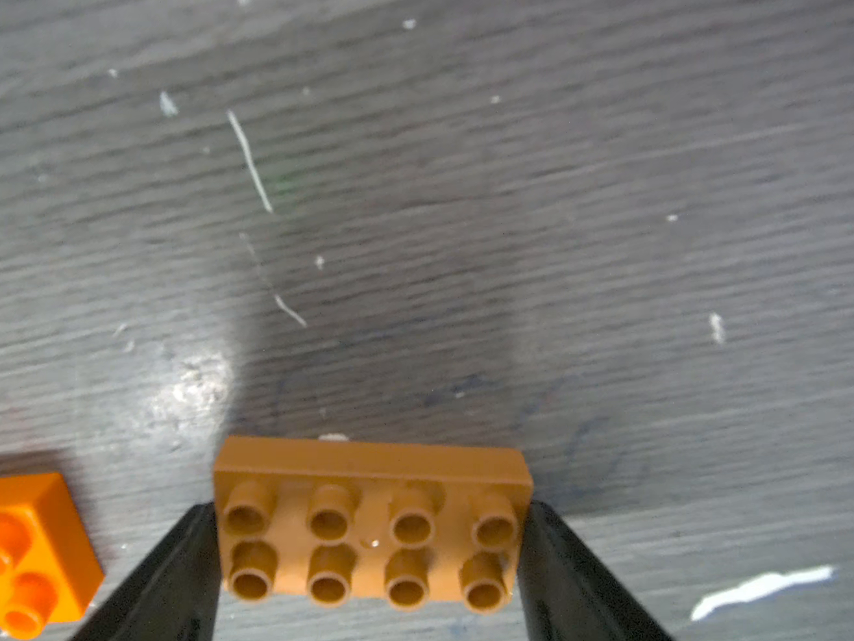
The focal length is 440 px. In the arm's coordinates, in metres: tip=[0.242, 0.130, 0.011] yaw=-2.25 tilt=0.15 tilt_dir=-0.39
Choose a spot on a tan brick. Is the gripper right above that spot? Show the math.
Tan brick: pixel (370, 515)
Going straight down, the gripper lands at: (385, 523)
Offset right in the image: about -0.003 m
Offset up in the image: about 0.008 m
Image right, in the arm's axes = (cos(yaw), sin(yaw)) = (cos(-2.25), sin(-2.25)) = (-0.628, -0.778)
Image up, in the arm's axes = (-sin(yaw), cos(yaw)) = (0.778, -0.628)
Move = offset right * image right + offset up * image up = -0.003 * (-0.628, -0.778) + 0.008 * (0.778, -0.628) = (0.008, -0.003) m
Goal = tip + move = (0.242, 0.130) + (0.008, -0.003) = (0.250, 0.127) m
Length of the move = sqrt(0.008^2 + (-0.003)^2) = 0.009 m
Lined up (within 0.02 m)? 0.009 < 0.02, so yes
